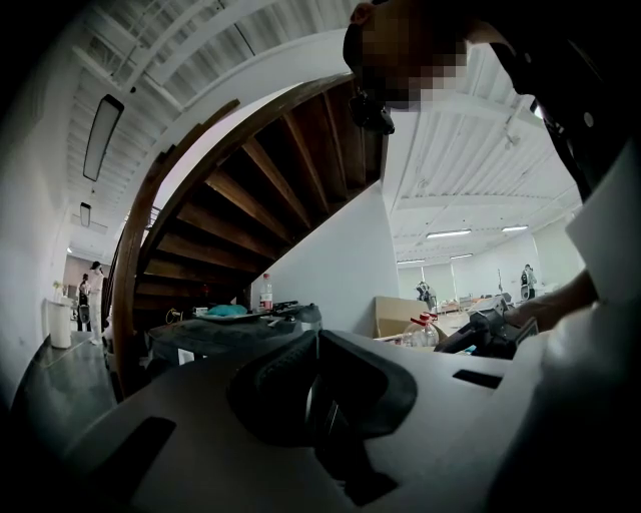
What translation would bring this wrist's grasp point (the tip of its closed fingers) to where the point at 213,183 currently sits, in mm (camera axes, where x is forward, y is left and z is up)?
(581, 571, 458)

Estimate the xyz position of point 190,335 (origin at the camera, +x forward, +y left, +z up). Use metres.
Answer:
(0.385, 0.418, -0.260)

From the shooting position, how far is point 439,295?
4.341 metres

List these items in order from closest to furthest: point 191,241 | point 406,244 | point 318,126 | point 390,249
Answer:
point 318,126 < point 191,241 < point 390,249 < point 406,244

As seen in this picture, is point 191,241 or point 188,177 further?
point 191,241

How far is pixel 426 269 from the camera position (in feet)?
14.790

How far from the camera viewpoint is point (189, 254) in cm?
93.1

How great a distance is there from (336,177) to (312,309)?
1.185 metres

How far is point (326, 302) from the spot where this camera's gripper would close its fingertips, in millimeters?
1526

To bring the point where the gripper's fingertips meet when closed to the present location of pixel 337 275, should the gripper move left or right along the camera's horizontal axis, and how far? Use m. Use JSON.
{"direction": "right", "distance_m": 0.211}

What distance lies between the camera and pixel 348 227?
166.9 cm

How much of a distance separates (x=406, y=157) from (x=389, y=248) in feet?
3.096

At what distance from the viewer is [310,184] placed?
1.183 meters

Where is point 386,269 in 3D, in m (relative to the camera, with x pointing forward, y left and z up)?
(1.526, -0.741, -0.125)

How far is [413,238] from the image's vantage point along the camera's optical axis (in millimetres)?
3373

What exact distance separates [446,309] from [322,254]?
19.736 ft

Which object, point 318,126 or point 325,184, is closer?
point 318,126

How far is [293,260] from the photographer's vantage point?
67.89 inches

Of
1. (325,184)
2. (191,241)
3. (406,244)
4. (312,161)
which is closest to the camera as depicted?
(191,241)

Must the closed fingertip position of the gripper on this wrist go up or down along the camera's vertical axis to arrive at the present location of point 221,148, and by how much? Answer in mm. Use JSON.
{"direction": "up", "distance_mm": 606}

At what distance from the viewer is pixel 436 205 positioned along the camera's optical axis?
202.7 cm

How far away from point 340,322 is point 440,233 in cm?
316.3

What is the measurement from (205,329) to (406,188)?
257.6cm

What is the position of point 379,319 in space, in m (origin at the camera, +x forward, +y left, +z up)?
(1.287, -0.579, -0.573)

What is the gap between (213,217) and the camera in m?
0.918

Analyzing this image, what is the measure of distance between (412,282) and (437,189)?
12.320ft

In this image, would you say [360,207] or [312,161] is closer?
[312,161]
